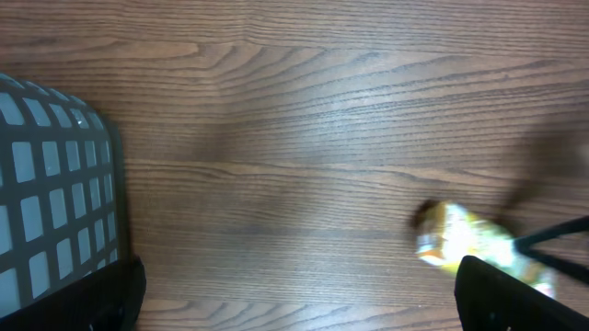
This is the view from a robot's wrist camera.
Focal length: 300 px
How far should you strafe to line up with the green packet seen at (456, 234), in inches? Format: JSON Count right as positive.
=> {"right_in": 6.6}
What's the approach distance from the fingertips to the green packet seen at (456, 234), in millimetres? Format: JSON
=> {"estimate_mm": 174}
